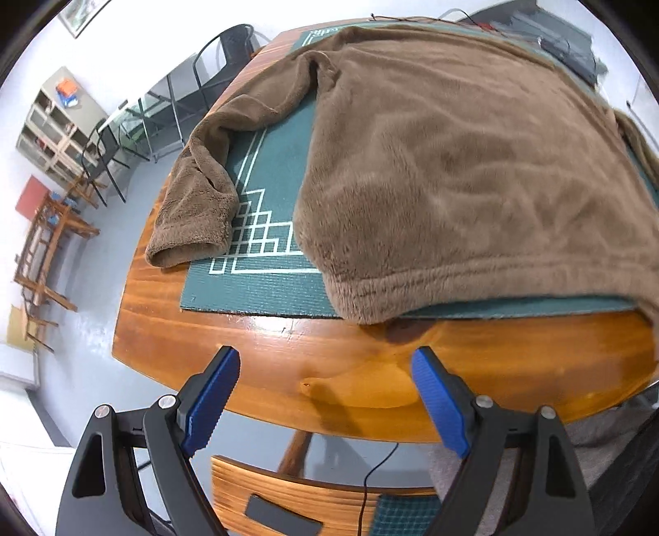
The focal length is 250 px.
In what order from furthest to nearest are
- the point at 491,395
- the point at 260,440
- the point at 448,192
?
the point at 260,440
the point at 448,192
the point at 491,395

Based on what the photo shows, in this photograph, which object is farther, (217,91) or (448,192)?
(217,91)

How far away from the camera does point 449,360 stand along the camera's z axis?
13.4 cm

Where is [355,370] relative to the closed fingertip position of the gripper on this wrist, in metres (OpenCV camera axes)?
(0.019, 0.020, 0.017)

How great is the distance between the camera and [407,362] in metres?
0.141

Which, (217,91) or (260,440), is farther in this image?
(217,91)

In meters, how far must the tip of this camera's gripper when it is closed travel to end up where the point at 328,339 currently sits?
0.028

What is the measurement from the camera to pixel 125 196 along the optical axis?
177.0cm

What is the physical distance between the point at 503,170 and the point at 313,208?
151mm

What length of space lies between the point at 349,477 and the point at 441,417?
0.917 m

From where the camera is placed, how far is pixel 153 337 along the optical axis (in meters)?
0.197

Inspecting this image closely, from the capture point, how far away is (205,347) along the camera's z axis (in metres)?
0.179

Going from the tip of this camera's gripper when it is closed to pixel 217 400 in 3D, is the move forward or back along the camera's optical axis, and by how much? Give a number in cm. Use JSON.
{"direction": "back", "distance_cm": 4.7}

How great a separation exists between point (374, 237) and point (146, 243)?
268mm

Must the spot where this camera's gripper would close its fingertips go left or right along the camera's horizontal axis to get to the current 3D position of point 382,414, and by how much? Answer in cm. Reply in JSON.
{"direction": "right", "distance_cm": 3.5}

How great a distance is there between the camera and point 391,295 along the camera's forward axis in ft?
0.452

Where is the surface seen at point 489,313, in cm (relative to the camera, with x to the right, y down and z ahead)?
(10.4, 2.1, 13.3)

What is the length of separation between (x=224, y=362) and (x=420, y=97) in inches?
11.29

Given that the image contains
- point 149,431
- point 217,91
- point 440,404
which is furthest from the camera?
point 217,91

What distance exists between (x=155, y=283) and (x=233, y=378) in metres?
0.184

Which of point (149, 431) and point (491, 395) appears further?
point (491, 395)

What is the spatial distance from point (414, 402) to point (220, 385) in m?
0.108

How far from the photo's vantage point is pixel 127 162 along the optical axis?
199.1 centimetres

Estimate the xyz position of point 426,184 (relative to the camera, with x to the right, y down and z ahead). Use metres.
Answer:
(0.069, -0.065, 0.151)

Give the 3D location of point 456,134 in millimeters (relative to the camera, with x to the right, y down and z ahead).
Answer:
(114, -127, 169)

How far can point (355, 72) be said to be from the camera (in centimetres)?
24.2

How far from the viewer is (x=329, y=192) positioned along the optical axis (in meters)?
0.162
